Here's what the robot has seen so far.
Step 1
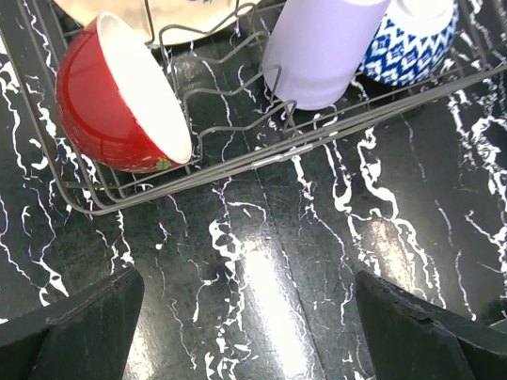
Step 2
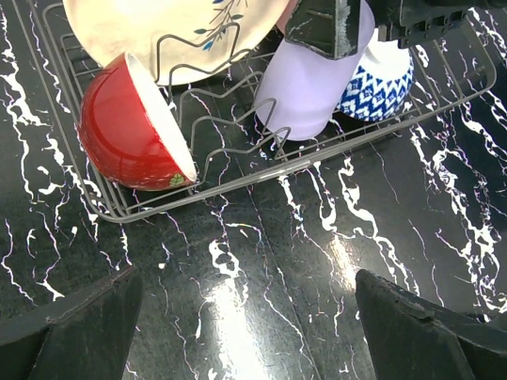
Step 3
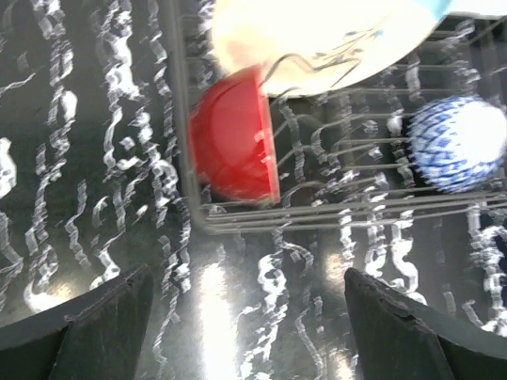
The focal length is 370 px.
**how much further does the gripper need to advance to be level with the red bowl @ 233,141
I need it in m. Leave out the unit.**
0.142

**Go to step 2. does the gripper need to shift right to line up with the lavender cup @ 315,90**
Yes

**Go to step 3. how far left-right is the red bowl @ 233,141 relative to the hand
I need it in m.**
left 0.015

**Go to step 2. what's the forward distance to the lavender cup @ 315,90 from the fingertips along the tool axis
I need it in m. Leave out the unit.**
0.223

